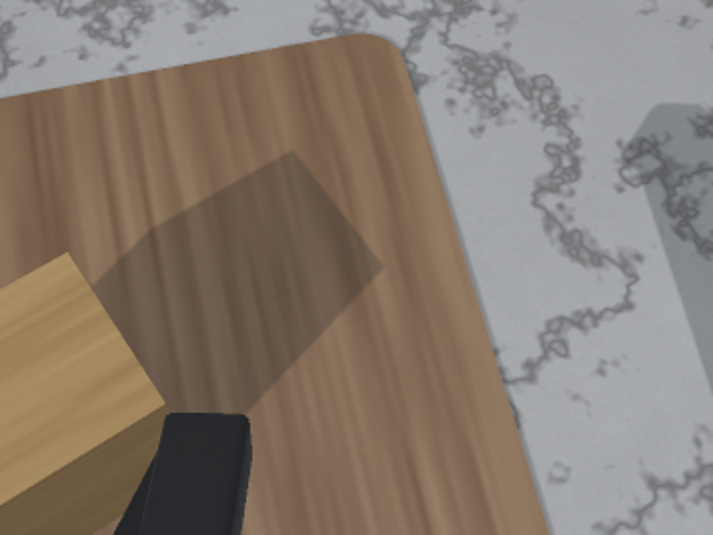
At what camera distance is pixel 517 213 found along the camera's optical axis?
8.83 inches

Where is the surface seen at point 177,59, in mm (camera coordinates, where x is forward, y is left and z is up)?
(241, 35, 41)

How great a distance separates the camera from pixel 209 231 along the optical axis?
223 millimetres

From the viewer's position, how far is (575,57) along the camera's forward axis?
0.240m

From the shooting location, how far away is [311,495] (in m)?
0.200

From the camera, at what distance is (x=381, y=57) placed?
24.0 centimetres

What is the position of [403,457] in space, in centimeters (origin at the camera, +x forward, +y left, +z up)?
(20.3, -0.8, -3.1)

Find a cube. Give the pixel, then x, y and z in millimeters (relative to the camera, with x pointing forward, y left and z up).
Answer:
(35, 411), at (176, 45, -20)

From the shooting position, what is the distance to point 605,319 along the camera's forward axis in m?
0.214

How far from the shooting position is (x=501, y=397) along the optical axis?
207 millimetres

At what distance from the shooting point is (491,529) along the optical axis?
0.645 feet
